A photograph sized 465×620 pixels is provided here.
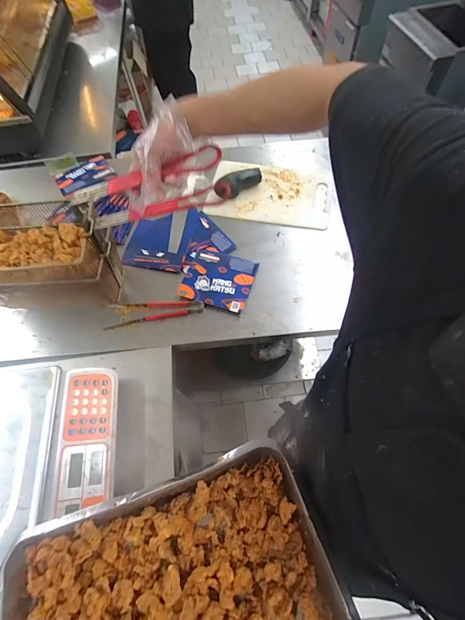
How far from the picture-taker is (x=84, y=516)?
1.253ft

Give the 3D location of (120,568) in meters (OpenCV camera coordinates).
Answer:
(-0.141, 0.325, 0.384)

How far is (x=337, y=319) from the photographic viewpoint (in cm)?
72.5

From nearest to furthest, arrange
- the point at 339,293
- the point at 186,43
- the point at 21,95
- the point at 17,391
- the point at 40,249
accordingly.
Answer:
the point at 17,391
the point at 40,249
the point at 339,293
the point at 21,95
the point at 186,43

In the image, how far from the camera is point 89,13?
151.8cm

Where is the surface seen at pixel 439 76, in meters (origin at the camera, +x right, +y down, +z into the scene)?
(0.798, -0.900, 1.179)

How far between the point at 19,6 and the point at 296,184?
1.349m

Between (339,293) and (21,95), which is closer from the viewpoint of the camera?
(339,293)

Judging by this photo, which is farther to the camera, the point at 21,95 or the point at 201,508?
the point at 21,95

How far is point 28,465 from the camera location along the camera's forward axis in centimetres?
50.8

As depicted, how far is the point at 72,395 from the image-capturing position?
1.910 ft

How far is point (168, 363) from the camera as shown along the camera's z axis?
693 mm

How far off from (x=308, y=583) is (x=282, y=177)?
0.936 meters

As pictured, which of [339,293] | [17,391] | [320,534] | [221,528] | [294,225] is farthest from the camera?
[294,225]

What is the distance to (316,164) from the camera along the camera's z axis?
0.965 meters

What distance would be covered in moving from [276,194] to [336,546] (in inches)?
32.97

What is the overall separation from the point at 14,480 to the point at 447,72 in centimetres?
176.1

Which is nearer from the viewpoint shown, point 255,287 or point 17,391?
point 17,391

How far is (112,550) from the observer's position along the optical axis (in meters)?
0.389

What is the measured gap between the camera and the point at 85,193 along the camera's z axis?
52.9cm

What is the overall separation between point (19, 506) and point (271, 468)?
41.3 centimetres

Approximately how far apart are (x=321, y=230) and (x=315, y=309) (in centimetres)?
23.8

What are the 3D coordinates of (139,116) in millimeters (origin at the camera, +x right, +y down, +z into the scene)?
(-618, -1291, 2040)
